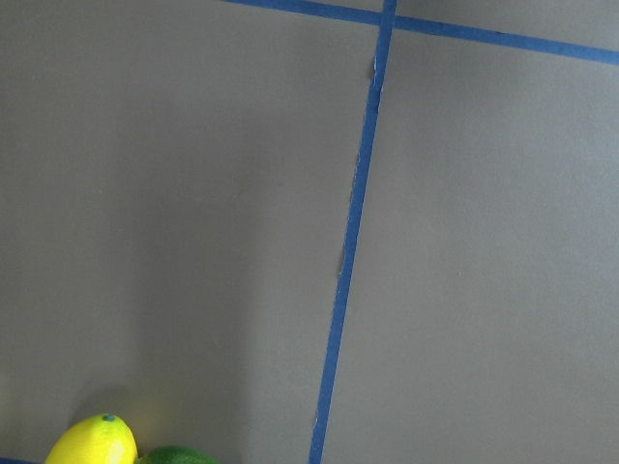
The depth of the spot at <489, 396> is 36.5 centimetres.
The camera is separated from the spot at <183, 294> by 35.9 centimetres.
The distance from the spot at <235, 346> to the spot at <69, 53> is 26.6 centimetres.
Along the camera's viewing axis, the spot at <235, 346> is 36.1 centimetres out.
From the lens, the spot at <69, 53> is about 35.0 centimetres away.
